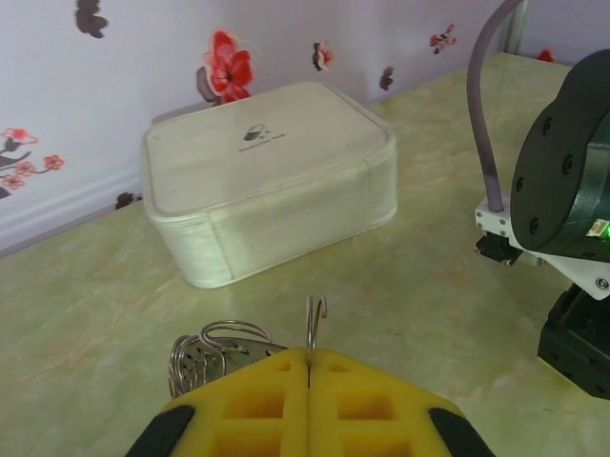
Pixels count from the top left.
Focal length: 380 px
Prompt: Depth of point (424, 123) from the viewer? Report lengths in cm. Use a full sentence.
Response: Point (424, 123) has a depth from the camera of 57.4 centimeters.

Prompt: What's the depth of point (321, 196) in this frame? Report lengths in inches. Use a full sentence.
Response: From where the picture was taken, point (321, 196) is about 14.0 inches away.

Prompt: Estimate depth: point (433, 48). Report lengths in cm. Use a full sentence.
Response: Relative to the camera, point (433, 48) sits at a depth of 69.0 centimeters.

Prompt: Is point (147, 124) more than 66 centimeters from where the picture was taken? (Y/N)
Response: N

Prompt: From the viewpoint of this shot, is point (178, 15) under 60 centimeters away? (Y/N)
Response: Y

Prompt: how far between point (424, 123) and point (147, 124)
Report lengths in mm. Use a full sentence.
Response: A string stretched from point (424, 123) to point (147, 124) would measure 405 millimeters.

